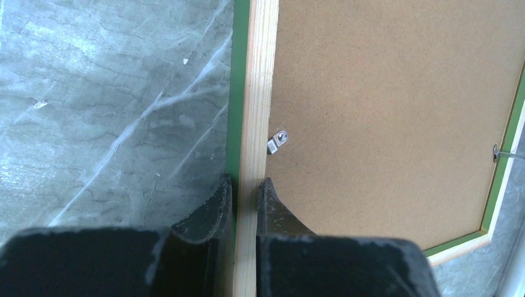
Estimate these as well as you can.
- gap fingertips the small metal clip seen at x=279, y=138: 3 cm.
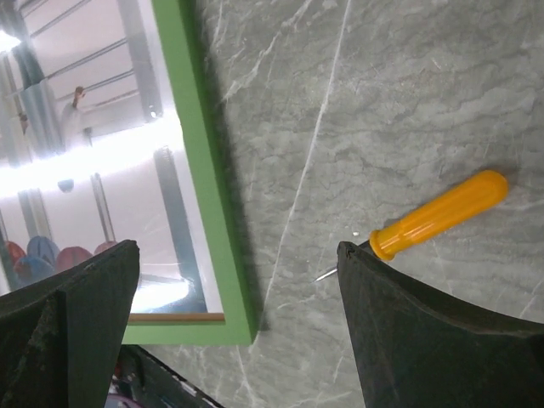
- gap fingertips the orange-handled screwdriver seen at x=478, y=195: 12 cm.
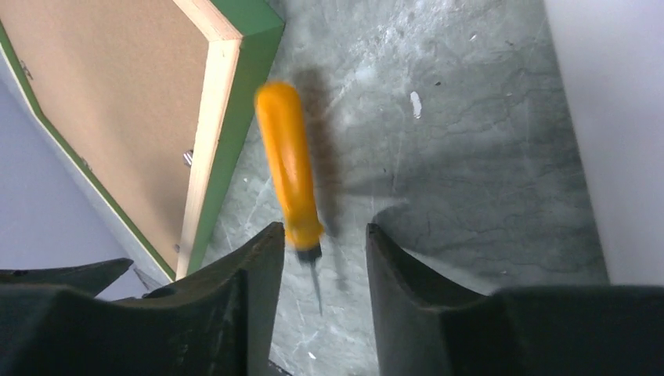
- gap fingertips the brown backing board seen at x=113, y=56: 18 cm.
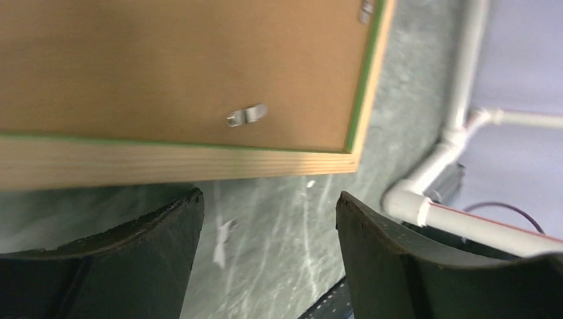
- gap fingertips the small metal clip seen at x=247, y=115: 4 cm.
